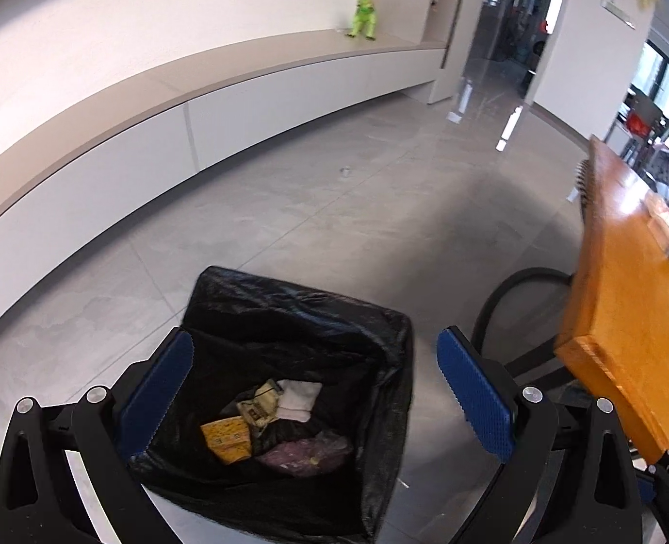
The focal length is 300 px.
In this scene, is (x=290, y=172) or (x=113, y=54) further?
(x=290, y=172)

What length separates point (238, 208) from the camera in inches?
30.24

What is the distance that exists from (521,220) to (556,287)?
28.1cm

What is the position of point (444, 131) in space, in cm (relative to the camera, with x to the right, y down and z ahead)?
(51.1, -62.8, 119.5)

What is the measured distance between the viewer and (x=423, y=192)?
90.8 centimetres

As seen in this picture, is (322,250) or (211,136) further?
(322,250)

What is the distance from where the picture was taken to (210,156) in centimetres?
59.8

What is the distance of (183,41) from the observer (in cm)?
54.2

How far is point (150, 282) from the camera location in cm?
61.0

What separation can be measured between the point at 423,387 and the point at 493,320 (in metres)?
0.266

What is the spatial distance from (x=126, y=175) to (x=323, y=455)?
611 millimetres

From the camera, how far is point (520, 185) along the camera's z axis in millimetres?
1058

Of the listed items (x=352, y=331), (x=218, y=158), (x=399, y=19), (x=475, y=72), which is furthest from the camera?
(x=475, y=72)

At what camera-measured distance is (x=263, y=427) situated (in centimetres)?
45.2

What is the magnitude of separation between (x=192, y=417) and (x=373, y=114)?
4.134 ft

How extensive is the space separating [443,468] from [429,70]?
1.435 metres

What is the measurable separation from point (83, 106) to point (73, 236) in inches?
12.29

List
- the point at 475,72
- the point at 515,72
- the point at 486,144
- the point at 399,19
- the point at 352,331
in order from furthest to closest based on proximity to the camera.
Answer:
1. the point at 515,72
2. the point at 475,72
3. the point at 486,144
4. the point at 399,19
5. the point at 352,331

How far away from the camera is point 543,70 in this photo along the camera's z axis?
5.251 ft

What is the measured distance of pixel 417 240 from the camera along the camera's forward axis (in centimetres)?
78.8

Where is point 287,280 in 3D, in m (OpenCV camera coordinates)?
(-0.105, 0.018, 0.670)

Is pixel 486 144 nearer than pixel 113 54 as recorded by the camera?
No

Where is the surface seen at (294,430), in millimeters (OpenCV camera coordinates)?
(-65, 275, 466)
